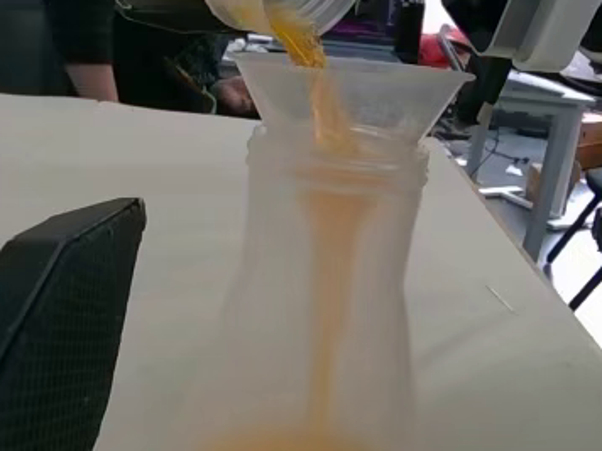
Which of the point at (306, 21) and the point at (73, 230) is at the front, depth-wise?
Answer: The point at (73, 230).
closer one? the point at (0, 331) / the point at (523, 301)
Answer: The point at (0, 331).
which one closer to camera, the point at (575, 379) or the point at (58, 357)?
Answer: The point at (58, 357).
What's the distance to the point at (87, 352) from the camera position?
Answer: 3.1 inches.
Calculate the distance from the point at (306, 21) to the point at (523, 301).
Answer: 11.2 inches.
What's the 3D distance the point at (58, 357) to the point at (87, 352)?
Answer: 0.3 inches.
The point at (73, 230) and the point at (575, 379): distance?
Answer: 11.8 inches.
